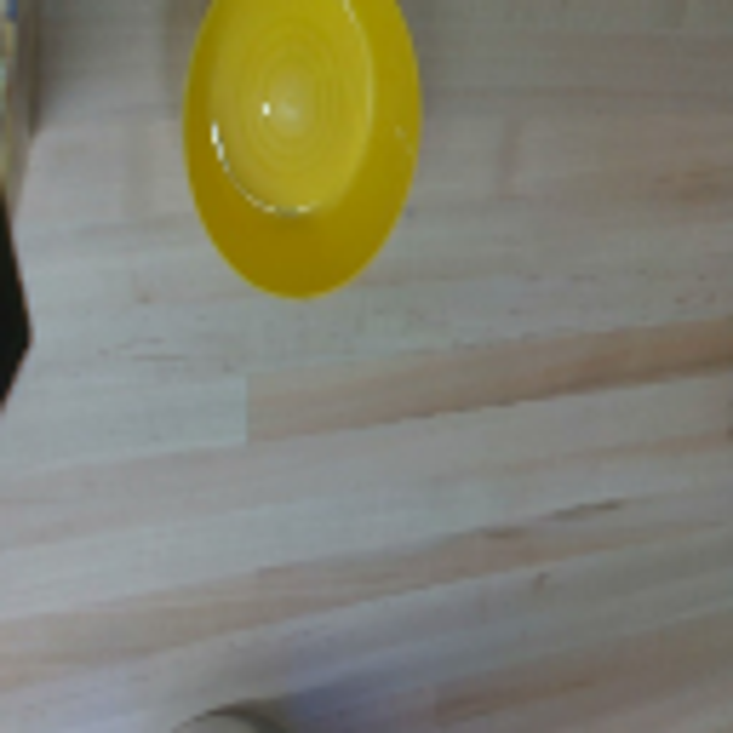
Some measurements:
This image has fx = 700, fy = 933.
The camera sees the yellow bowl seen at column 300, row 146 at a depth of 377 millimetres.
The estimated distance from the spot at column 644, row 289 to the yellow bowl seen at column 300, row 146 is 255 millimetres.
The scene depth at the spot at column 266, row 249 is 369 millimetres.
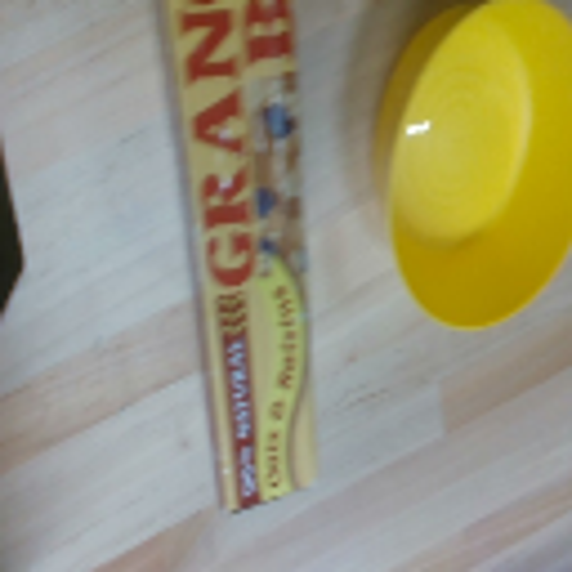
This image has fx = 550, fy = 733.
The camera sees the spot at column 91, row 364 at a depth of 296 millimetres.
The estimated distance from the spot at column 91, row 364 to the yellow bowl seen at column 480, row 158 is 231 millimetres.
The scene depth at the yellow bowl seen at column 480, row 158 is 315 millimetres.
